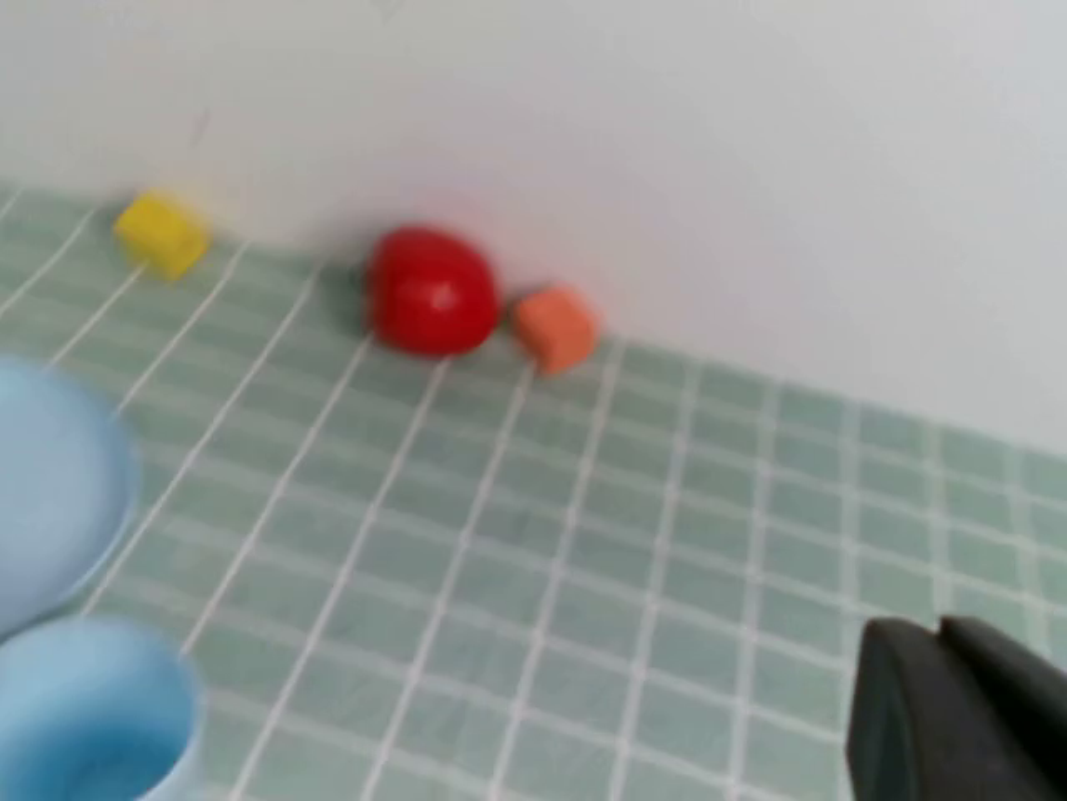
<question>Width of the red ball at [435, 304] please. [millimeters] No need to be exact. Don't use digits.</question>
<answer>seventy millimetres</answer>
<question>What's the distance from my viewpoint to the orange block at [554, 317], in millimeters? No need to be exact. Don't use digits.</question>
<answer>five hundred ninety-five millimetres</answer>
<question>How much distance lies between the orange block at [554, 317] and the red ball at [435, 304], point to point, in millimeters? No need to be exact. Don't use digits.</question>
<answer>eighty millimetres</answer>
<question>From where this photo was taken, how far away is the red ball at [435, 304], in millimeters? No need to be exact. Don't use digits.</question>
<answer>five hundred fifty millimetres</answer>
